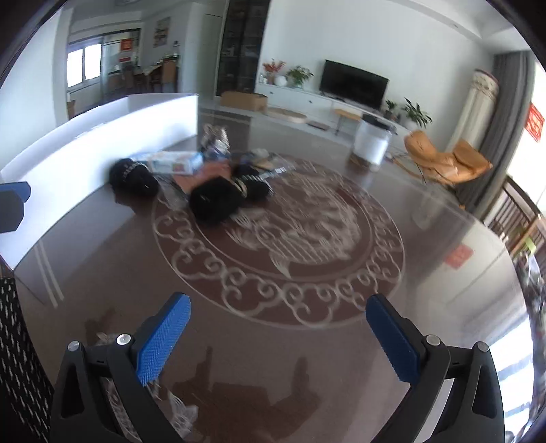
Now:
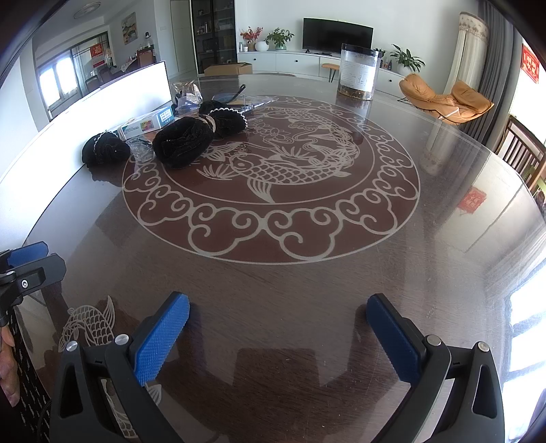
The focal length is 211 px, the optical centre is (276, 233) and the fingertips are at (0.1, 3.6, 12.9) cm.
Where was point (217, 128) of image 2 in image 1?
[248, 196]
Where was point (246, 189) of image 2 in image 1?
[268, 261]
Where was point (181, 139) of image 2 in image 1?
[217, 202]
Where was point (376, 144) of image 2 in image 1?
[374, 225]
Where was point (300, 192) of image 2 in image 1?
[310, 270]
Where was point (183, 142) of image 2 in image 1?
[218, 206]
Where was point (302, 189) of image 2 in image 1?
[312, 267]
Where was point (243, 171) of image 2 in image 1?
[266, 243]
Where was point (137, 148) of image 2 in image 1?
[167, 188]
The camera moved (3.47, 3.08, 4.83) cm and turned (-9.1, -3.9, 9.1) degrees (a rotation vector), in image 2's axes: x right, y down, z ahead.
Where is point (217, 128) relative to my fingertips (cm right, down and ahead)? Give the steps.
Match in image 1: (248, 196)
Lens distortion: too large to triangulate
Depth ≈ 20.6 cm
Right of the camera ≈ -6.5 cm
Down from the camera ≈ -11.7 cm
From the fingertips = (right, down, depth) - fingertips = (-6.5, -11.7, 20.6) - (0.1, 3.6, 12.9) = (-6.6, -15.3, 7.7) cm
Between the fingers? no
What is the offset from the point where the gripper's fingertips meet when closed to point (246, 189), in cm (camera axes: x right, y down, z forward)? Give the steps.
Match in image 1: (268, 261)
Lens distortion: small
Without the rotation = (268, 261) rotated by (9.1, 3.9, -9.1) degrees = (284, 227)
Disparity in x = 284 - 246 = 38 px
Pixels from centre = 284 - 276 = 8 px
Depth = (focal length * move right - pixels from centre * move ahead) / disparity = (211 * 3.47 - 8 * 4.83) / 38 = (732.17 - 38.64) / 38 = 693.53 / 38 = 18.3 cm
Right of the camera ≈ -2.7 cm
Down from the camera ≈ -3.9 cm
From the fingertips = (right, down, depth) - fingertips = (-2.7, -3.9, 18.3) - (0.1, 3.6, 12.9) = (-2.8, -7.5, 5.4) cm
Between the fingers? no
